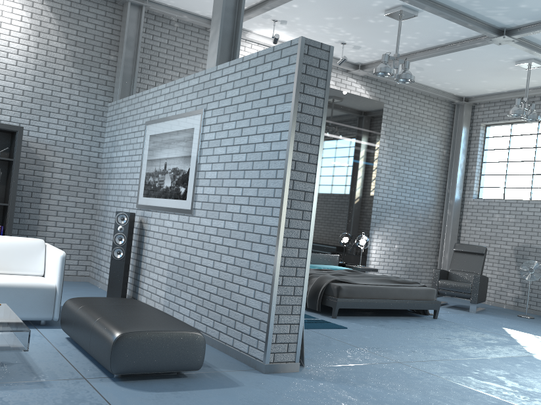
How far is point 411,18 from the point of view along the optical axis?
7700mm

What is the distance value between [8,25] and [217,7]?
3.33 meters

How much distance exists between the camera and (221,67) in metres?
5.34

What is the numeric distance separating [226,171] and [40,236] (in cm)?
377

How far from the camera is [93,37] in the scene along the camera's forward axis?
7942mm

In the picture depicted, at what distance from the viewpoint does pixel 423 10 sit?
7547 mm

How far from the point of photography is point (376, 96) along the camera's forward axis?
35.6 ft

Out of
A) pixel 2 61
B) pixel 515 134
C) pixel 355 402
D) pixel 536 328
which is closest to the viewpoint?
pixel 355 402

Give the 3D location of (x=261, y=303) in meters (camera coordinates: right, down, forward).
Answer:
(-0.07, 0.77, 4.39)

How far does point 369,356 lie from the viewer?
5.26 meters

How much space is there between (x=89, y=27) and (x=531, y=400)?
6843mm

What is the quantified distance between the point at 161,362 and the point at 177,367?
12cm

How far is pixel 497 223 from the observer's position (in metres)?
11.2

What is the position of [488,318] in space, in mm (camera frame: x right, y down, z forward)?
(3373, 1792, 9089)

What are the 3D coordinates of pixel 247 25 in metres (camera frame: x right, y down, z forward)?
(-0.35, -2.65, 8.83)

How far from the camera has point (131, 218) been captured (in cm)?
641

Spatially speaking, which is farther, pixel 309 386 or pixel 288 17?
pixel 288 17

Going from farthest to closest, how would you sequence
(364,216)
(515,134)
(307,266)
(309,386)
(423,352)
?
(515,134) > (364,216) > (423,352) > (307,266) > (309,386)

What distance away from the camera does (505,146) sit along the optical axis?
1145 centimetres

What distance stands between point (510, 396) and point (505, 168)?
7.77 m

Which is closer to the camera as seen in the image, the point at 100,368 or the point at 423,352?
the point at 100,368

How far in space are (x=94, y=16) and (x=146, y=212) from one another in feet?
10.4

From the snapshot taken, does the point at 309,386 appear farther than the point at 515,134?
No
